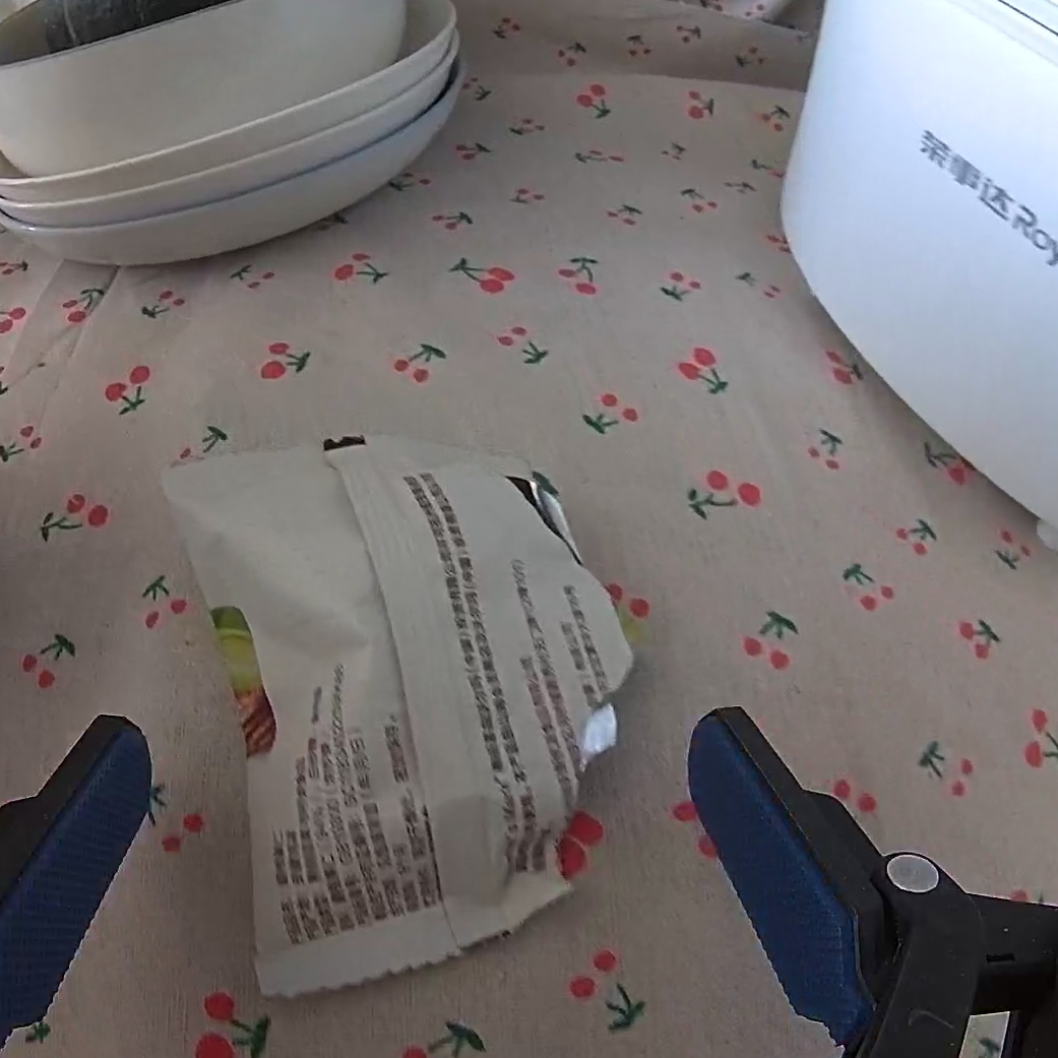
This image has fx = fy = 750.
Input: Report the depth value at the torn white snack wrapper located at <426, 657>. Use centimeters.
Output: 11.6 cm
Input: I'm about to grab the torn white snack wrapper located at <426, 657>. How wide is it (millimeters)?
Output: 70 mm
